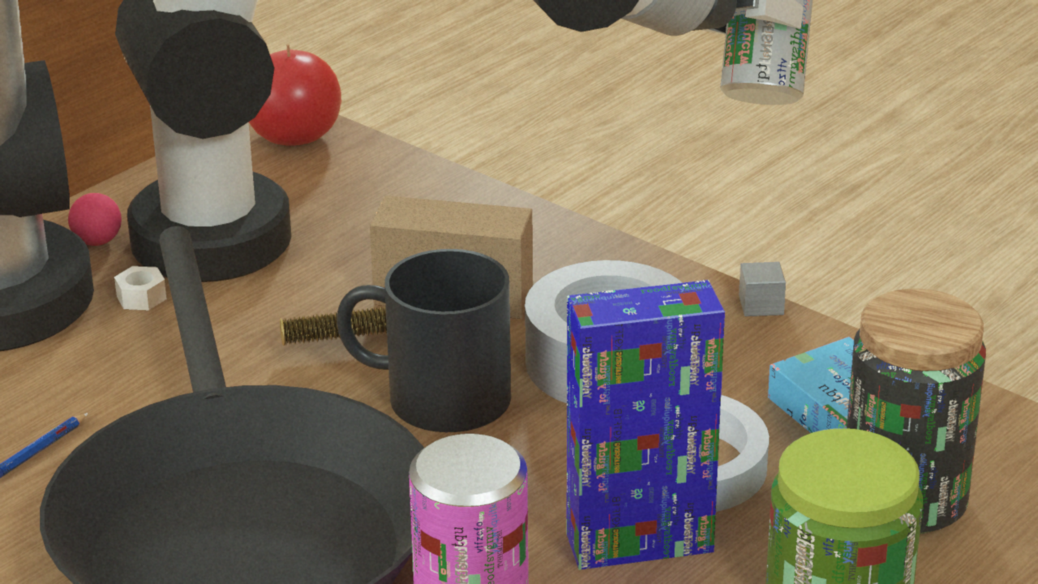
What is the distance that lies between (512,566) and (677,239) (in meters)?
1.907

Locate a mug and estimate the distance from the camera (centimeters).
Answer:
(441, 348), 146.0 centimeters

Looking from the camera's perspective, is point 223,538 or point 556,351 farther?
point 556,351

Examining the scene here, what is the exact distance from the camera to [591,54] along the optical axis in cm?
365.2

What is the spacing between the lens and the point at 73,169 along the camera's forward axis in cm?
202.4

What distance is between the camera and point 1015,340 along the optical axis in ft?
9.585

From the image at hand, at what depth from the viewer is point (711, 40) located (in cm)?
369.5

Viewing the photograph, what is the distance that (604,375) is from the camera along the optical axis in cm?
129.8

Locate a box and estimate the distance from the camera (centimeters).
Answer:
[643, 422], 132.1 centimeters

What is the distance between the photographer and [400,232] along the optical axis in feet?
5.229

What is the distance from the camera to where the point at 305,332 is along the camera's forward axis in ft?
5.127

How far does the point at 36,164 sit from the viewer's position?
153.5cm

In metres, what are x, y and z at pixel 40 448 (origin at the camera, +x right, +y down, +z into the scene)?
(-0.313, 0.102, 1.477)

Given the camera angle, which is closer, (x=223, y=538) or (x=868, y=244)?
(x=223, y=538)

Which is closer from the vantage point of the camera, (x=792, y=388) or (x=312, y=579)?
(x=312, y=579)

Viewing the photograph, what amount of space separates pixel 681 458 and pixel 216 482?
309 mm

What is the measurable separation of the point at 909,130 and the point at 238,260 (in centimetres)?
194.9

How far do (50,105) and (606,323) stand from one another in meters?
0.471

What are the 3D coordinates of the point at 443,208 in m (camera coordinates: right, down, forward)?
(-0.054, -0.060, 1.614)
